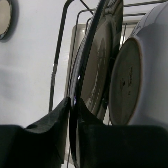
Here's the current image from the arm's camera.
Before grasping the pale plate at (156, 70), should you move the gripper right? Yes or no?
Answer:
yes
